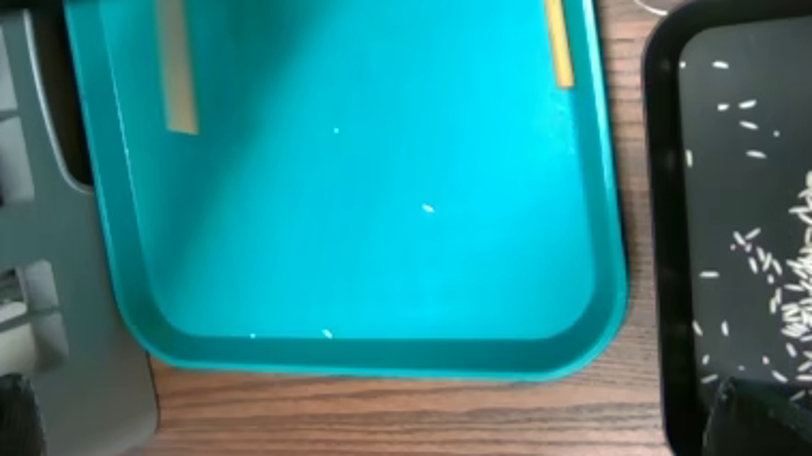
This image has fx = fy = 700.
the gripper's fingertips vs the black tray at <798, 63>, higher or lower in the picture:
lower
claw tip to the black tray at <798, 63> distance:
0.24 m
